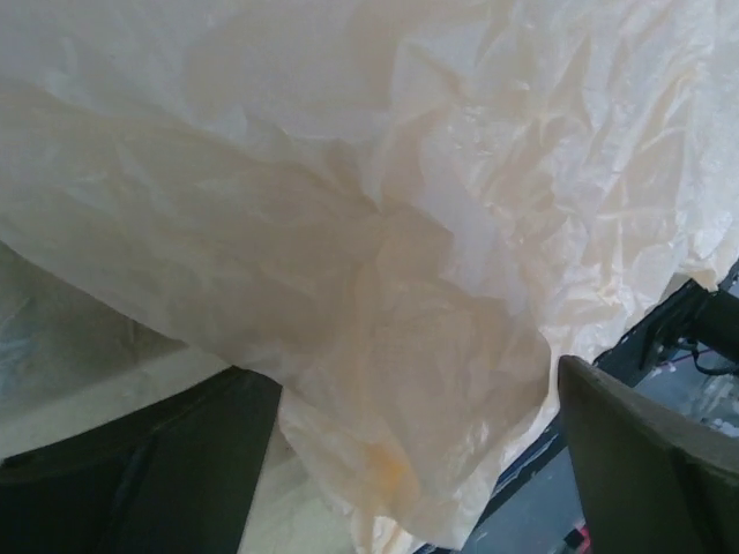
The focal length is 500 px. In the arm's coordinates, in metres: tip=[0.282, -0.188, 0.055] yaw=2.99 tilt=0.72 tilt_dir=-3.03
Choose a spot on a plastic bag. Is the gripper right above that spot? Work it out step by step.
Plastic bag: pixel (387, 193)
Where the gripper would land: (417, 362)
Offset right in the image ≈ 0.007 m, after correcting for the viewing angle (in raw pixels, the point is left of the landing spot)
Offset up in the image ≈ 0.045 m
Image right, in the arm's axes = (cos(yaw), sin(yaw)) = (cos(2.99), sin(2.99)) = (-0.989, 0.151)
Image up, in the arm's axes = (-sin(yaw), cos(yaw)) = (-0.151, -0.989)
Move = offset right × image right + offset up × image up = 0.007 × (-0.989, 0.151) + 0.045 × (-0.151, -0.989) = (-0.014, -0.043) m
Target = tip + move = (0.282, -0.188) + (-0.014, -0.043) = (0.268, -0.231) m
Length of the move = √((-0.014)² + (-0.043)²) = 0.045 m
Lined up (within 0.02 m)? 0.045 ≥ 0.02, so no
